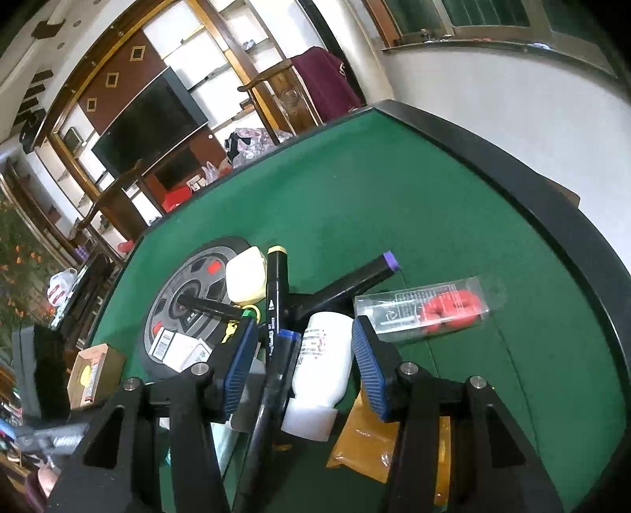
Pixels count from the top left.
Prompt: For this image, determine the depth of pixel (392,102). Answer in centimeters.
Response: approximately 44.4 centimeters

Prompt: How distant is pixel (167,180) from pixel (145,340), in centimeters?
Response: approximately 231.3 centimeters

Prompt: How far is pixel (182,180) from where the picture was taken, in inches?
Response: approximately 82.6 inches

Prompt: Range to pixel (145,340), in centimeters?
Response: approximately 28.9 centimeters

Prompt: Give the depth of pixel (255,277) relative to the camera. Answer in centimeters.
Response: approximately 22.8 centimeters

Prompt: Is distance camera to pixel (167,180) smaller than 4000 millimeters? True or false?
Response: true

